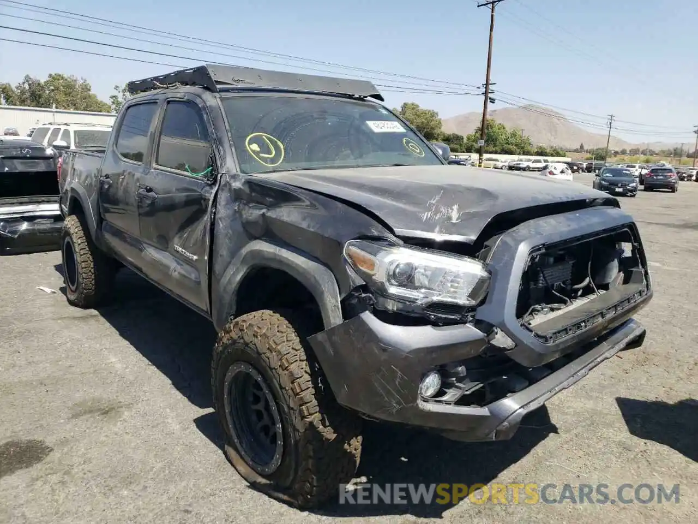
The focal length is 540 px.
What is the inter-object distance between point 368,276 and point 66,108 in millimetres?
85048

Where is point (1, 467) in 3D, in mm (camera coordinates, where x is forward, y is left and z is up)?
(2723, 1745, -1031)

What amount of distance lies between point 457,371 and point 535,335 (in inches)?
14.5

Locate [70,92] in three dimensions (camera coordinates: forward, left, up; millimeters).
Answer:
(77125, 39672, 24082)

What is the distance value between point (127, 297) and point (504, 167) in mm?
53598

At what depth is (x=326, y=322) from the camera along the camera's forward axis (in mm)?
2160

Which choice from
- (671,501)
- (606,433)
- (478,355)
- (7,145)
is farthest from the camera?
(7,145)

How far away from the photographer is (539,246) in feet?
7.29

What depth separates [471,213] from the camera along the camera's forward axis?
223 centimetres

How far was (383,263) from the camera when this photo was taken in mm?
2029

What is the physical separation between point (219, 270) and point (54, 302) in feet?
11.5

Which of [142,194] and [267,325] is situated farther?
[142,194]

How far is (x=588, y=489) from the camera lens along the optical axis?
8.75ft

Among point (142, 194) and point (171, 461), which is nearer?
point (171, 461)

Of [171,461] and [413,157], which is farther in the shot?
[413,157]

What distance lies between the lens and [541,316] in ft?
8.02

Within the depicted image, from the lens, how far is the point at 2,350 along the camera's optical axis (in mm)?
4195

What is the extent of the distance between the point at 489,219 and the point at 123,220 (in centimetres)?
298

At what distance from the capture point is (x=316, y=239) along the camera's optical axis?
7.49 feet

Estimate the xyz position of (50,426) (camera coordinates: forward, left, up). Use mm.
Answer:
(3141, 1726, -949)

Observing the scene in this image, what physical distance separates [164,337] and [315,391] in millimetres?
2783

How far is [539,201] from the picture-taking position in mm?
2441

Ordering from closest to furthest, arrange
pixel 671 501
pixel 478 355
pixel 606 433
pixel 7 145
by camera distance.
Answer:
pixel 478 355, pixel 671 501, pixel 606 433, pixel 7 145
